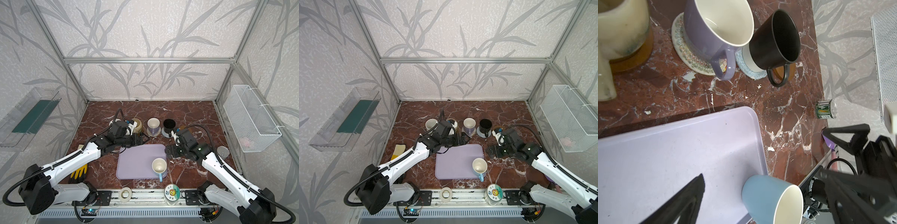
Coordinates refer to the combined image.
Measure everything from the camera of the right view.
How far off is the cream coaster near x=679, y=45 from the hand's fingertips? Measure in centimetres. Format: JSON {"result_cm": 22.9}
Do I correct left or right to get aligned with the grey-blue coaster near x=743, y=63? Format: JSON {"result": "left"}
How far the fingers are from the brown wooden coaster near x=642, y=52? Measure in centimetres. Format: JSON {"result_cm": 21.7}
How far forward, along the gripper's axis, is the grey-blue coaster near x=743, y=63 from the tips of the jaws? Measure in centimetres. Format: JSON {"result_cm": 23.9}
